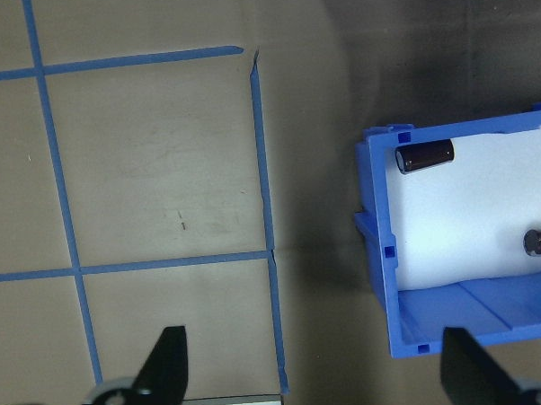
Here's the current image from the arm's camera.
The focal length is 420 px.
Report the depth value at pixel (326,397).
(1) 85.9 centimetres (2) 54.0 centimetres
(2)
Report the depth value at pixel (499,233).
(1) 24.3 centimetres (2) 46.9 centimetres
(2)
Report the depth value at pixel (422,303).
(1) 45.0 centimetres (2) 92.2 centimetres (3) 21.9 centimetres
(1)
